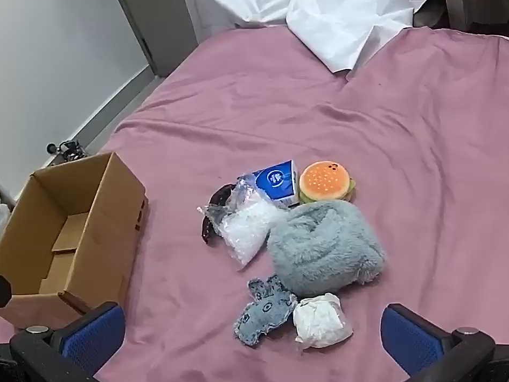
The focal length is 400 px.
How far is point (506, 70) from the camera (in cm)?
49.2
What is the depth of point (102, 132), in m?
1.71
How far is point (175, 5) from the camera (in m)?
1.53
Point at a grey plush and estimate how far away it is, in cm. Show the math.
Location: (325, 248)
Opposite edges: (273, 262), (372, 232)
Apparent span = √((372 − 273)² + (262 − 232)²) = 103 px
Real span ≈ 9.0 cm
Distance = focal length × real span / apparent span = 400 × 9.0 / 103 = 35.0 cm
